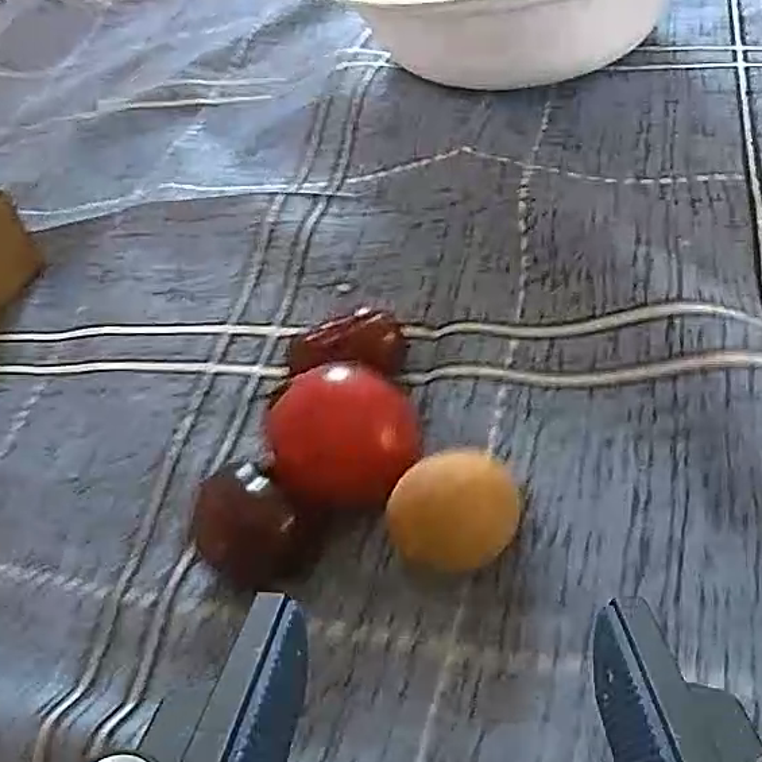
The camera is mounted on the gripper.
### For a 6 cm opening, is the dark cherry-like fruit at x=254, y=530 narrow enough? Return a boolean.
true

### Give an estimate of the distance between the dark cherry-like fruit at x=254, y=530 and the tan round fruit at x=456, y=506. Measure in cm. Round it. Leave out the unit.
5

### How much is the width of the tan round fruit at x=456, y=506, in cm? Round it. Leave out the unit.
3

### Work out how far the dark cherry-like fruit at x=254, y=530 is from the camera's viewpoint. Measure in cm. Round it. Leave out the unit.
17

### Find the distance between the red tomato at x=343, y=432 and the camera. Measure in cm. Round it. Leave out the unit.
18

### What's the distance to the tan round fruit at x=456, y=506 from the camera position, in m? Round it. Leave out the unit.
0.16

